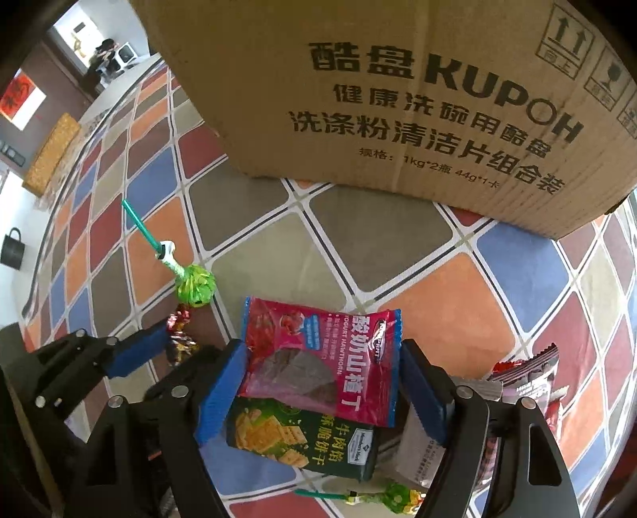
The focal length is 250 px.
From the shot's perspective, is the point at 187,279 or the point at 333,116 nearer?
the point at 333,116

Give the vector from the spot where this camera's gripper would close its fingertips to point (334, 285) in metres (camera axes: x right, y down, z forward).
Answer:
(0.006, -0.030, 0.002)

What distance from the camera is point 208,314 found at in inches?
5.44

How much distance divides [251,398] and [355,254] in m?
0.096

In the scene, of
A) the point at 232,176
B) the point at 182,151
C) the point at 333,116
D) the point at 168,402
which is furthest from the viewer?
the point at 182,151

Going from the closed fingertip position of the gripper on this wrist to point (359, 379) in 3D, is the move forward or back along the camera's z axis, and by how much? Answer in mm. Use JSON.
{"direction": "back", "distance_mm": 29}

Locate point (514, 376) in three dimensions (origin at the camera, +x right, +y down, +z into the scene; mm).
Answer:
(87, 46, 78)

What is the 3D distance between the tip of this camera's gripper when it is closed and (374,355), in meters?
0.034

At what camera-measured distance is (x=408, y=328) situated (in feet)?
0.394

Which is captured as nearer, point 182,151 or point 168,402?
point 168,402

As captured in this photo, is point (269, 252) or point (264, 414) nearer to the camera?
point (264, 414)

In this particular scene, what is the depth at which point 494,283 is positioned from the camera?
0.118m

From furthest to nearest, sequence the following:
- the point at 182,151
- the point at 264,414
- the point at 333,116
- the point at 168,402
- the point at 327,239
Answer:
the point at 182,151
the point at 327,239
the point at 264,414
the point at 333,116
the point at 168,402

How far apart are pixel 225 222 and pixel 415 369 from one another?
0.140 meters

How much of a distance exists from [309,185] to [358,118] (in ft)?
0.227

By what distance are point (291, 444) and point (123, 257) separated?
0.648ft

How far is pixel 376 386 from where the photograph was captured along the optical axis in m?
0.098

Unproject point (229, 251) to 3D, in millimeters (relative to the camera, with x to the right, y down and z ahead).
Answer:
(-58, -14, 146)

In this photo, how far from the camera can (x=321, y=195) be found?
14.6 centimetres

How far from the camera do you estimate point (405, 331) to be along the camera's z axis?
12.0 centimetres

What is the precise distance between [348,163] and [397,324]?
84 mm

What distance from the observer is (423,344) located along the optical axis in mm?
117

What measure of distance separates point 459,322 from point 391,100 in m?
0.112

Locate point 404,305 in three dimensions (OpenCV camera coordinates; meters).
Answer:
(0.043, 0.016, 0.123)

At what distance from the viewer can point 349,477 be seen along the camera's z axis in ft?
0.305

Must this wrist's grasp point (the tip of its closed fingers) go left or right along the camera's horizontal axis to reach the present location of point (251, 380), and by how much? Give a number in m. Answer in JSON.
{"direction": "left", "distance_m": 0.035}

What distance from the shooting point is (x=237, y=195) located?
0.512ft
